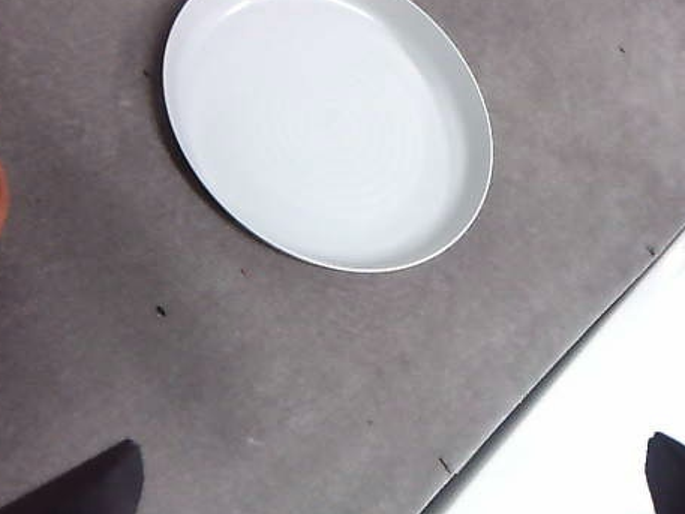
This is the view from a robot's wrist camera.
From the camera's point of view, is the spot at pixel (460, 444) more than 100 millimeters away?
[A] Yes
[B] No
A
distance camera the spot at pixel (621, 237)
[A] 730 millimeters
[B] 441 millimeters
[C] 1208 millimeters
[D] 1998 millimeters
B
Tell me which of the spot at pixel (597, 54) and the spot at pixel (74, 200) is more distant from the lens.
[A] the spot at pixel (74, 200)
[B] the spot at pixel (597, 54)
B
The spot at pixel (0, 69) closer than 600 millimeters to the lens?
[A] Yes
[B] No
A
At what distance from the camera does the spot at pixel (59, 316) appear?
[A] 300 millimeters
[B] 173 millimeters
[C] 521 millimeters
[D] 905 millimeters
A
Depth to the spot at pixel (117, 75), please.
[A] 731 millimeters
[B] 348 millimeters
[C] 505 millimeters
B
